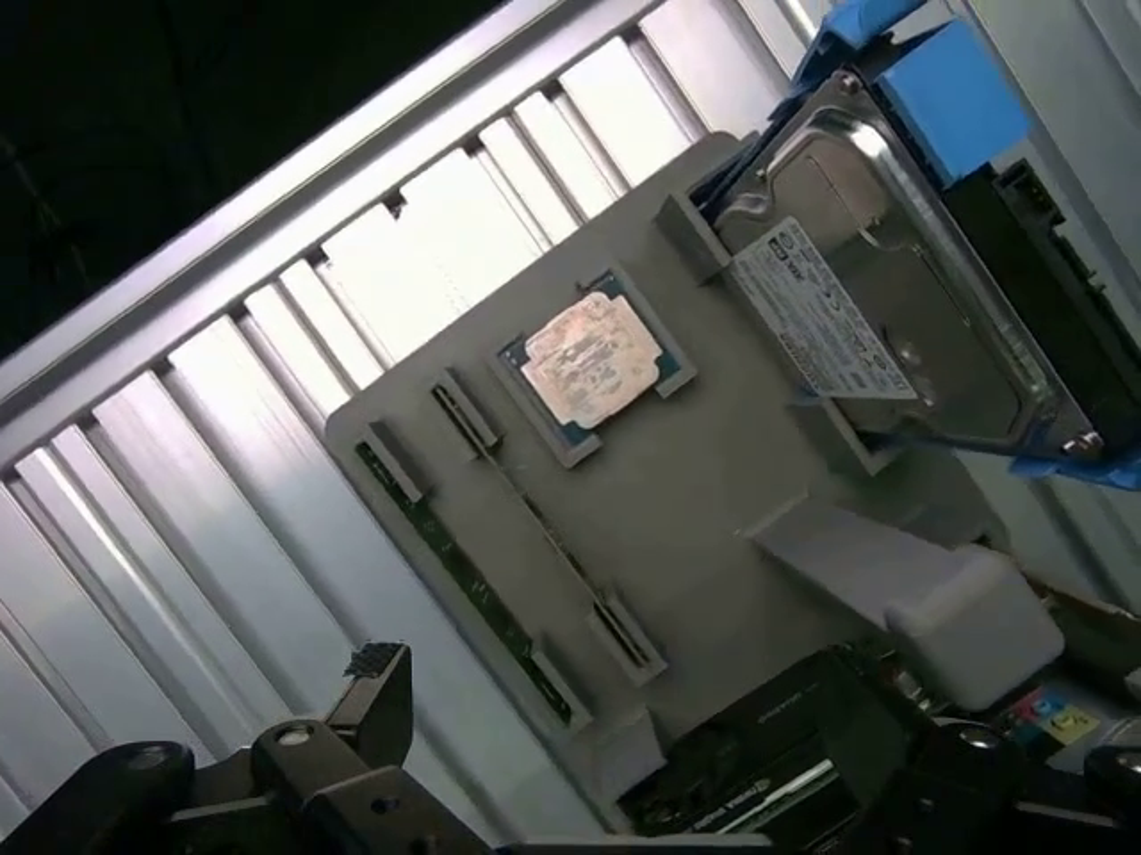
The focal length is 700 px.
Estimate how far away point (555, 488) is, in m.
0.285
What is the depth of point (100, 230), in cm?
110.7
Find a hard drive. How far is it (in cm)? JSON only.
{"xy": [858, 266], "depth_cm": 17.3}
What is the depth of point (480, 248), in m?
0.291
